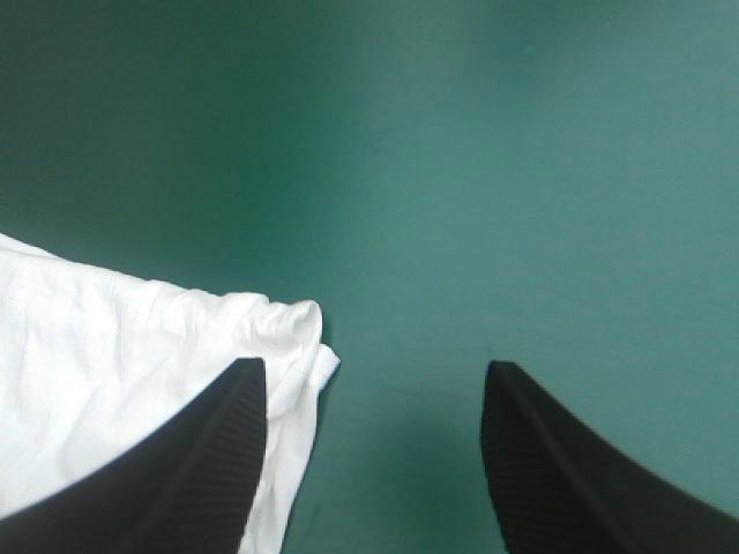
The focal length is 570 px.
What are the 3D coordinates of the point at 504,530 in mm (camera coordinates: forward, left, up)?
(107, -25, -52)

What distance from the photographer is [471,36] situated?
322mm

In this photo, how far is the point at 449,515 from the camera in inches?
10.04

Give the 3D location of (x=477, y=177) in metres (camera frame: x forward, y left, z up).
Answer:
(0.298, -0.057, 0.038)

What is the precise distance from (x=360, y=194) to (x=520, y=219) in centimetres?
8.3

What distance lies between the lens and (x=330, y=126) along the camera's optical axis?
12.45 inches

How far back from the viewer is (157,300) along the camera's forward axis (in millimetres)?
295

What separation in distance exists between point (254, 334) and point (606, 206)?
7.37 inches

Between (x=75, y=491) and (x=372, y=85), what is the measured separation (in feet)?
0.919

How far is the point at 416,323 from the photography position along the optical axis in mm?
280

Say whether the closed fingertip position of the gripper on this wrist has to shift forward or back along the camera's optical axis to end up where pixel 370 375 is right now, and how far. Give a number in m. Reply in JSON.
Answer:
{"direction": "forward", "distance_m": 0.153}

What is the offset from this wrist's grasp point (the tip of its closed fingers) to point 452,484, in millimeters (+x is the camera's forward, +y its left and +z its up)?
(136, -36, -74)

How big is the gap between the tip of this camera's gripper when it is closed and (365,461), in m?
0.157

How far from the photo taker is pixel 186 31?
345 millimetres

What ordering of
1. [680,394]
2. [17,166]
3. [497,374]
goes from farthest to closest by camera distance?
[17,166] > [680,394] > [497,374]

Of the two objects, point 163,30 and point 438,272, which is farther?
point 163,30

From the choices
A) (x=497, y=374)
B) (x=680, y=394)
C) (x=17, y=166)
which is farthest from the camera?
(x=17, y=166)

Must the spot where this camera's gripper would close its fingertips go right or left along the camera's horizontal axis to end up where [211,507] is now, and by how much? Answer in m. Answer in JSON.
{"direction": "left", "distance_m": 0.025}

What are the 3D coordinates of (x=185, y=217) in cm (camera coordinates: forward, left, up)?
(31.0, 9.9, 1.7)

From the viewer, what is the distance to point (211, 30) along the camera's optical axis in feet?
1.126

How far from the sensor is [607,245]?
0.281 meters

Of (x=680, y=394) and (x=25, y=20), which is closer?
(x=680, y=394)

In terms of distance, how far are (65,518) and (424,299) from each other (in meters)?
0.227

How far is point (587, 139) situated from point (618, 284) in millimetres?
78

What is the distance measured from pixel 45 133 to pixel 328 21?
0.582 ft

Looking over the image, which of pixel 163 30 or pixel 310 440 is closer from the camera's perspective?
pixel 310 440

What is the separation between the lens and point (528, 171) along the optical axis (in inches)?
11.65
